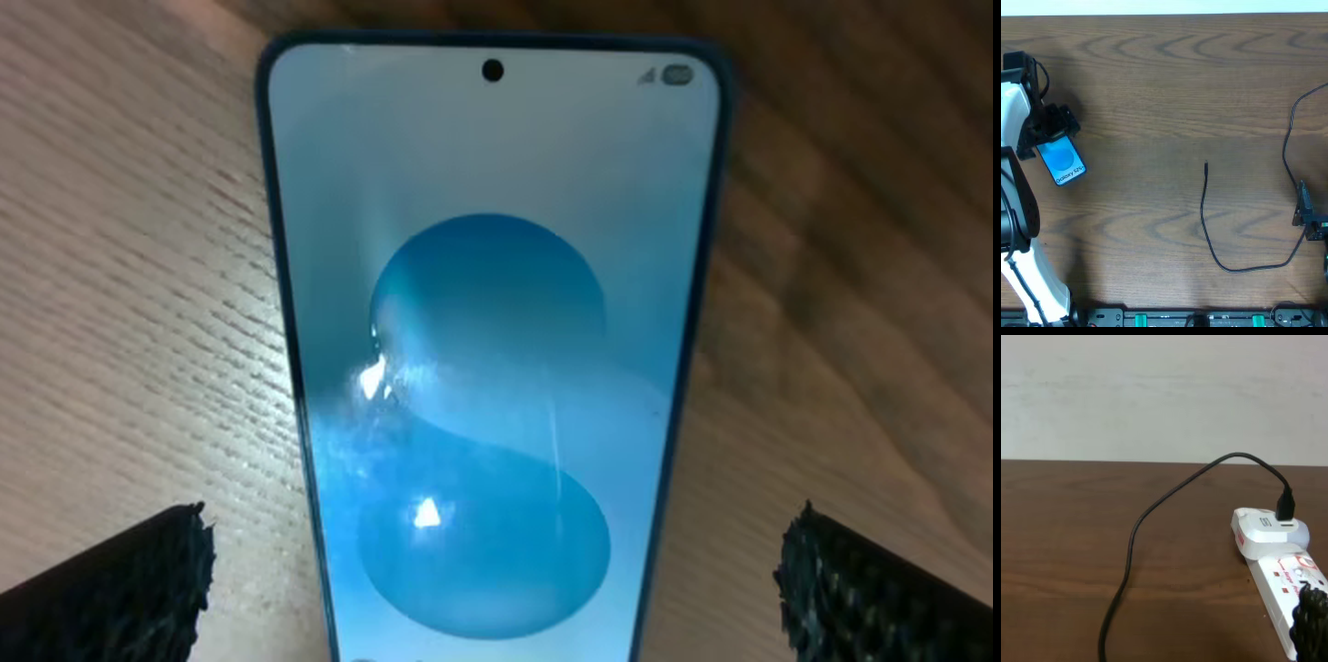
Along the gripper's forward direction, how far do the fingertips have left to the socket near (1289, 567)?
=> 188 millimetres.
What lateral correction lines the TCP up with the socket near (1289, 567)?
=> 153 millimetres right.
